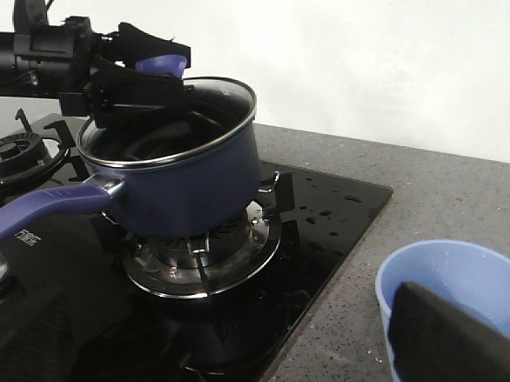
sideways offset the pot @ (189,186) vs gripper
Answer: Probably 34 millimeters left.
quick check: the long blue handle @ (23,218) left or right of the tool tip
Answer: Left.
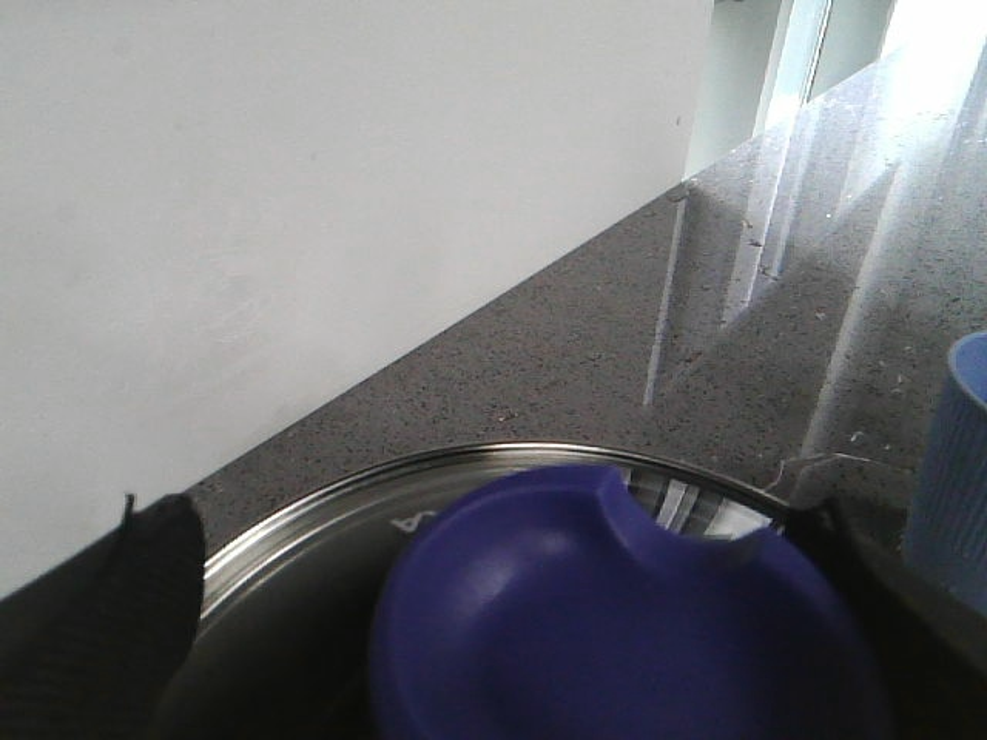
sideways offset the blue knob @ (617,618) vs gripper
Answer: Probably 17 millimeters right.
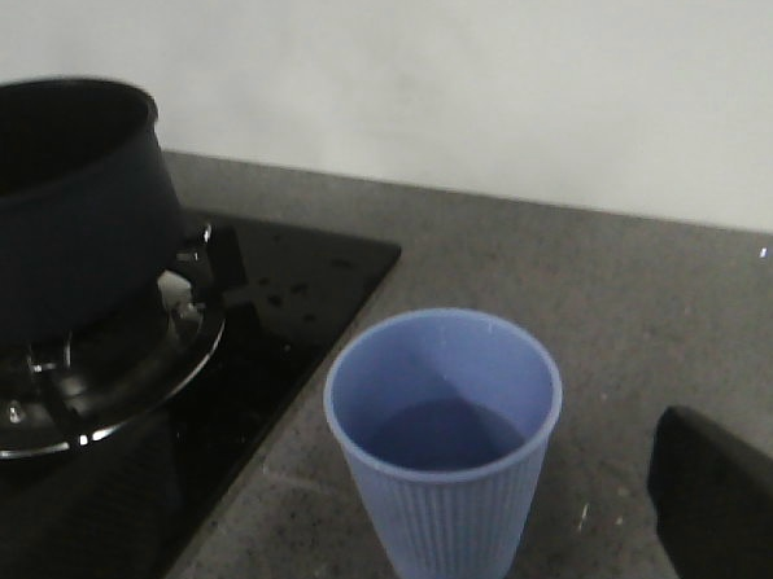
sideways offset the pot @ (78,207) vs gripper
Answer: Probably 152 millimeters left.
